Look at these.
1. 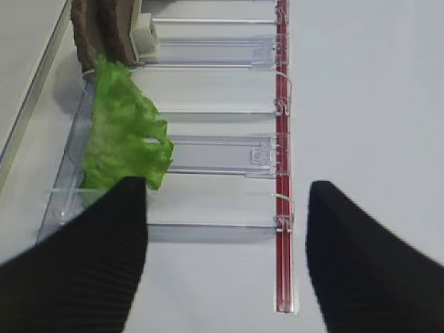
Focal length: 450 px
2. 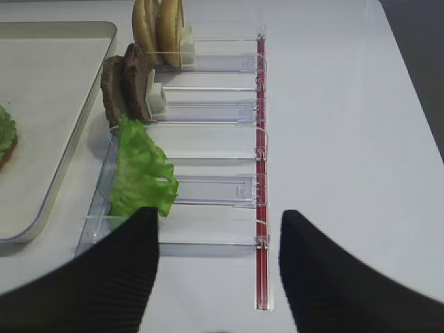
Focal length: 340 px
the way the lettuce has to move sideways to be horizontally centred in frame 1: right.
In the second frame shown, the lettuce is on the left.
